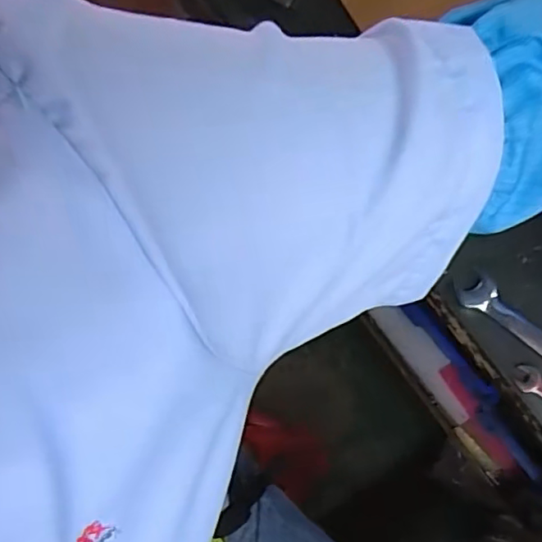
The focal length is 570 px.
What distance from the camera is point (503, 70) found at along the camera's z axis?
0.26 metres

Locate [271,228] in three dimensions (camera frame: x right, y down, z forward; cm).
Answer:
(0.2, -1.3, 20.9)

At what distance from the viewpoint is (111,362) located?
6.65 inches

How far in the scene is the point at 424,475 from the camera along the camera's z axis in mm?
1033

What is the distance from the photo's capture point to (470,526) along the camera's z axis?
3.229 feet

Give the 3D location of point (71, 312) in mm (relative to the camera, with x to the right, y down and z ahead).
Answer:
(-49, 12, 158)

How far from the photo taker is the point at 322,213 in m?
0.22

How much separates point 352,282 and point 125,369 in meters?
0.11

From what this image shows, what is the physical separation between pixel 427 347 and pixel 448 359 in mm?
37

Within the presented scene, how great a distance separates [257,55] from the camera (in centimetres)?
21.7

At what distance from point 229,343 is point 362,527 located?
3.339 ft

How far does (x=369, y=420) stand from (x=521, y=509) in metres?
0.39

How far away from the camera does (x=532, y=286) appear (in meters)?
0.46

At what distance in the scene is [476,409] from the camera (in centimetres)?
80.4

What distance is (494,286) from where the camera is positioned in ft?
1.48

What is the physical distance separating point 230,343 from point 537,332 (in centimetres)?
32.4

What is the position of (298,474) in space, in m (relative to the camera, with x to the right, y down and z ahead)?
(0.057, 0.417, 1.122)

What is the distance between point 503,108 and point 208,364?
17.2 centimetres
